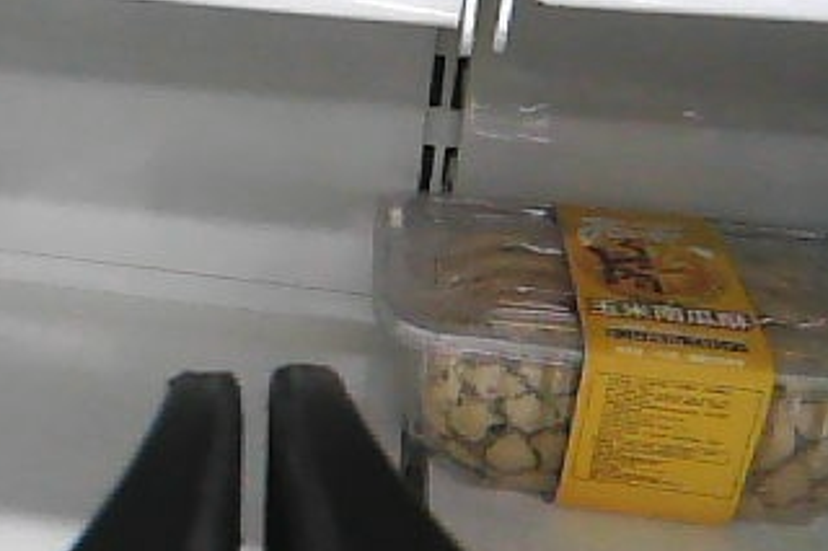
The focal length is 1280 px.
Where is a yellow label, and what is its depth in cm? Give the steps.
Position in the image: (676, 366)
Opposite edges: (587, 364), (773, 365)
Apparent size = √((773 − 587)² + (365 − 364)²) = 186 px
True size ≈ 7.1 cm
Distance = focal length × true size / apparent size = 1280 × 7.1 / 186 = 48.9 cm
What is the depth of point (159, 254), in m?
0.714
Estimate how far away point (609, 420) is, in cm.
52.6
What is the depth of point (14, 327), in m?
0.687
